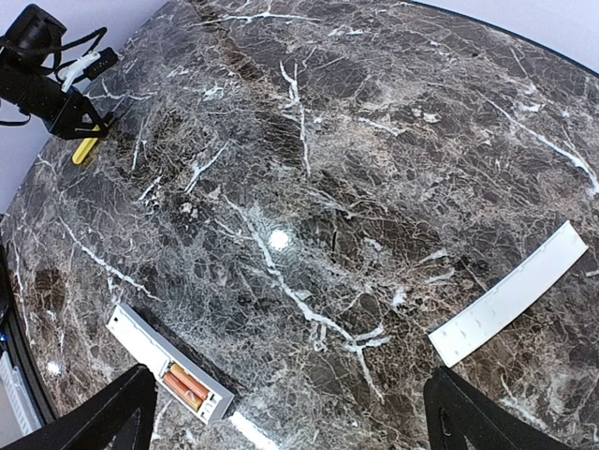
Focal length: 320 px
Operator: Tell me if the thin flat white cover strip near [510, 295] is up or down from the batteries near [185, 384] in this photo.
Robot: up
Operator: Toward which side edge of the image should the batteries near [185, 384] be moved to line up with the gripper?
Robot: right
Operator: Going by the photo, to move the thin flat white cover strip near [510, 295] to where the batteries near [185, 384] is, would you go right or left?
Robot: left
